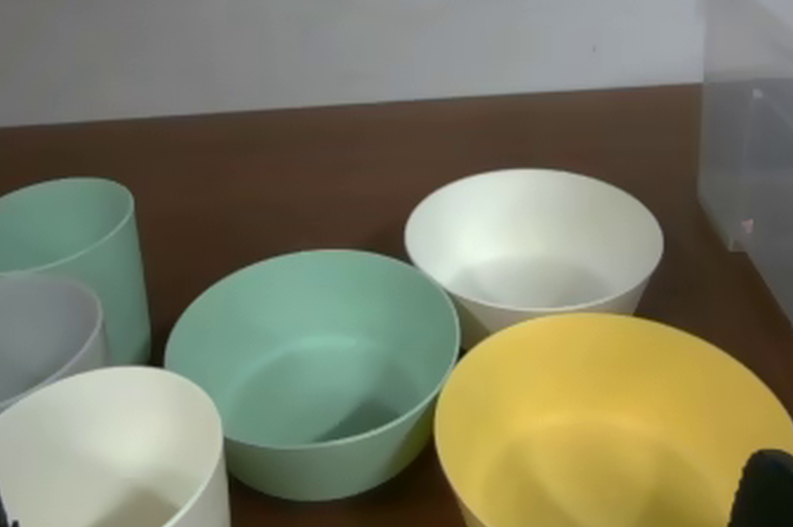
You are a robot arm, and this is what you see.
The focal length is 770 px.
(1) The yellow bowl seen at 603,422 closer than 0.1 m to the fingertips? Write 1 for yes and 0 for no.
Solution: 0
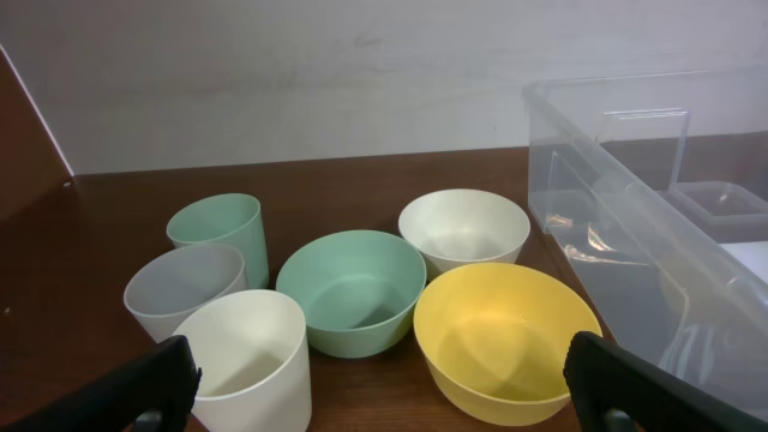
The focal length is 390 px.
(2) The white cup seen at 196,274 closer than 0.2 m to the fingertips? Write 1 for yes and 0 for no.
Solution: 0
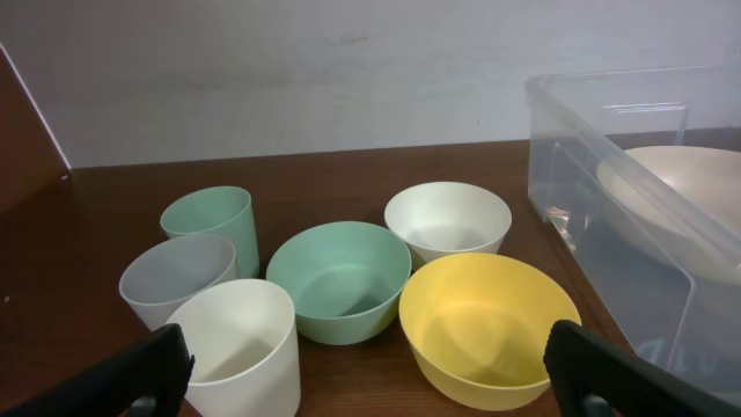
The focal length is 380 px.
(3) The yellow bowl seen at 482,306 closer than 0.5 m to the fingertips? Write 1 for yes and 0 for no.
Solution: 1
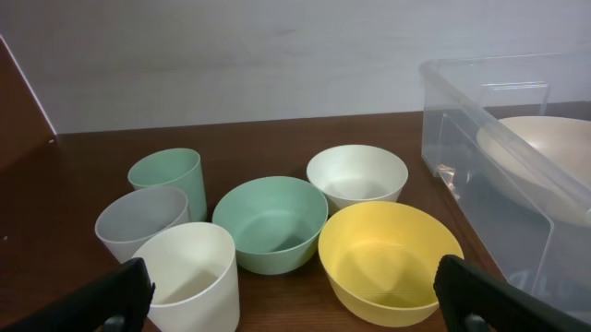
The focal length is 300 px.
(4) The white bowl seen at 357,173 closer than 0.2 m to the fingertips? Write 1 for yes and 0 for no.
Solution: 0
